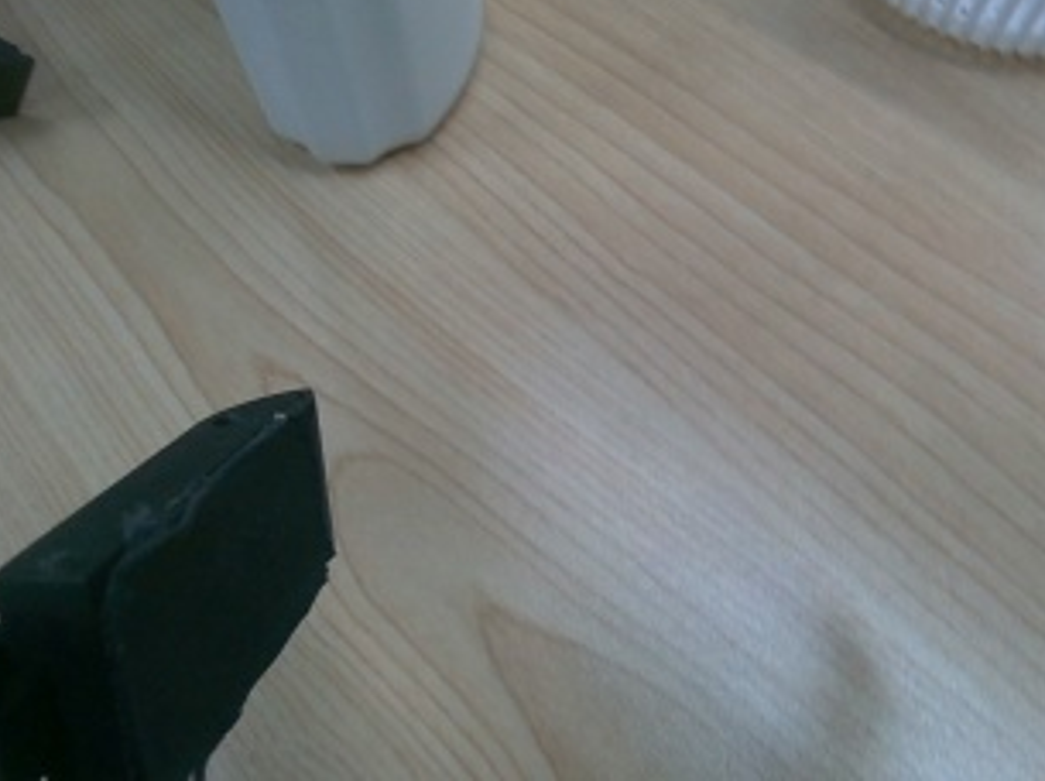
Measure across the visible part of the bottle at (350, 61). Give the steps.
True size ≈ 5.7 cm
Endpoints: (241, 61), (474, 61)
Apparent size = 474 - 241 = 233 px
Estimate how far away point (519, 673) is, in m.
0.128
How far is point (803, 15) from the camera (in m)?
0.227
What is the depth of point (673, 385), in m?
0.158
